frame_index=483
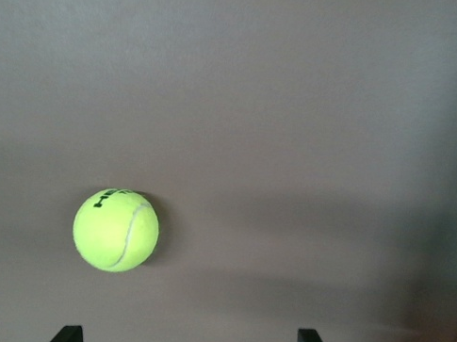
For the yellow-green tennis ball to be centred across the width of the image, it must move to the right.
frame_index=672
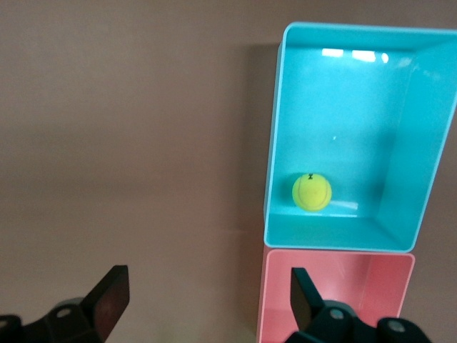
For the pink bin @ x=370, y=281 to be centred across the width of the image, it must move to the left.
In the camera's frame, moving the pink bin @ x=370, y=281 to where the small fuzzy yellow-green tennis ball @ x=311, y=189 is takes 0.15 m to the left, 0.20 m up and 0.11 m back.
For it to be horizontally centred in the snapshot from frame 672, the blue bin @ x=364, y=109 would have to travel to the left.
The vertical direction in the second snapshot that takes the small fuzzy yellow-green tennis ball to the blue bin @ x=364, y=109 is up.
